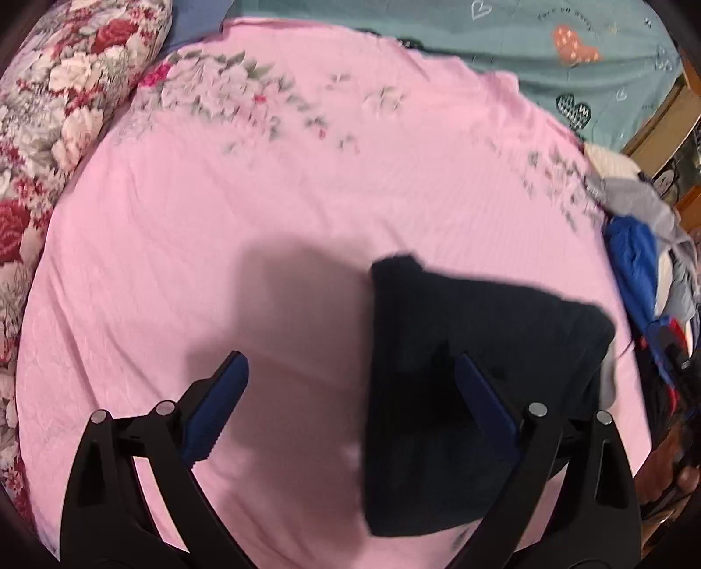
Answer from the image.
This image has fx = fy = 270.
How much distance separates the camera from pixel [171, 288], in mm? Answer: 166 mm
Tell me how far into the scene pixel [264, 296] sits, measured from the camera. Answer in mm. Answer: 181 mm
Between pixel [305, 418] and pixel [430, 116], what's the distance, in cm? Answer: 36 cm
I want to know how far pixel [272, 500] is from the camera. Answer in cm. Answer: 12 cm
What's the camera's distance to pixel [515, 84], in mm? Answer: 357 mm
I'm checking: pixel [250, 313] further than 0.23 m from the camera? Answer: no
